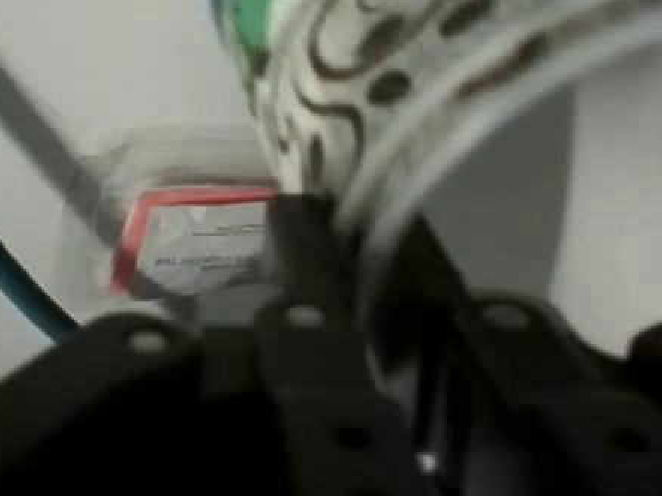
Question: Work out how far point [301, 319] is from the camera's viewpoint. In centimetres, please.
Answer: around 12.9 centimetres

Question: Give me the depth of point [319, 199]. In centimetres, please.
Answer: around 16.4 centimetres

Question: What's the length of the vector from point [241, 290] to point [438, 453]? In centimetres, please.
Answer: around 21.2 centimetres

